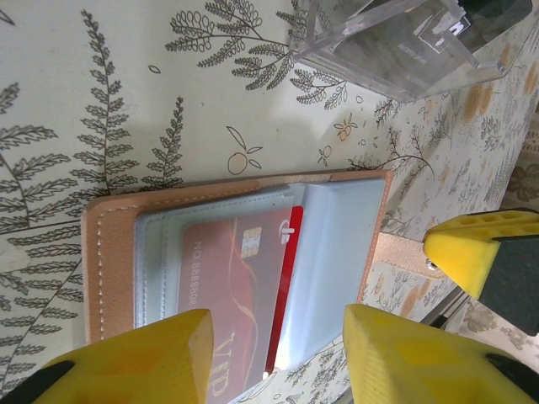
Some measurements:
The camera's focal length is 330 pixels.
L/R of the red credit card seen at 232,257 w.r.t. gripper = Left.
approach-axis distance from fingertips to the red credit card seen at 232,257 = 2 cm.
